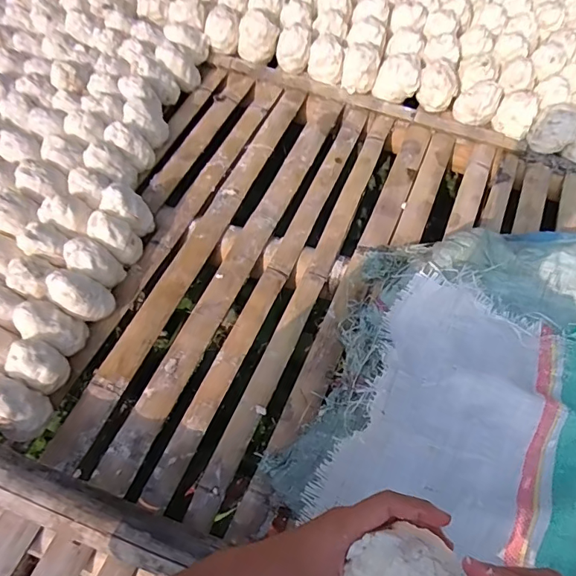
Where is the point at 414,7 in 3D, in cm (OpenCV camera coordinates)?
(28.2, -61.3, 107.0)

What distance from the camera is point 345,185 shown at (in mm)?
913

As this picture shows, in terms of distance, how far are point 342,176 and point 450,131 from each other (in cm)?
26.9

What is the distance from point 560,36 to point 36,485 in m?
1.277

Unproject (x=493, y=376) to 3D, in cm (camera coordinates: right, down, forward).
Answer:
(31.5, 13.6, 67.3)

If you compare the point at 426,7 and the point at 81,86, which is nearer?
the point at 81,86

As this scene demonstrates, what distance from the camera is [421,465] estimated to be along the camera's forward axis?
2.001ft

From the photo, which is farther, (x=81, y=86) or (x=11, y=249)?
(x=81, y=86)

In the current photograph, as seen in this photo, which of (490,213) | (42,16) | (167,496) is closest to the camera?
(167,496)

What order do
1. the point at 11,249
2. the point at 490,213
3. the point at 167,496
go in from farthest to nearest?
the point at 490,213 → the point at 11,249 → the point at 167,496

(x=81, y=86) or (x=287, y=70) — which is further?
(x=287, y=70)

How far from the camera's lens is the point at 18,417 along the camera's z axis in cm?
56.8

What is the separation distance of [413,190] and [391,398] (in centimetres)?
45.3

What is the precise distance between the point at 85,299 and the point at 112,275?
76 mm

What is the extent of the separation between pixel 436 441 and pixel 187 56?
887 mm

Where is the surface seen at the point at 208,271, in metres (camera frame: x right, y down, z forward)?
(-0.135, -0.025, 0.791)

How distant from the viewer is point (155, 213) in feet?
2.757

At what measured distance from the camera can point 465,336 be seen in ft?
2.344

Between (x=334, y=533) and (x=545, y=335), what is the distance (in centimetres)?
57.5

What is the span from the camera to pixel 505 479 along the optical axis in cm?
59.3

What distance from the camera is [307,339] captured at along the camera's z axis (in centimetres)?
72.6

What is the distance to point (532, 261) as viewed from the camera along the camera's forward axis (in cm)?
77.1

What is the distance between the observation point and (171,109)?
3.249ft
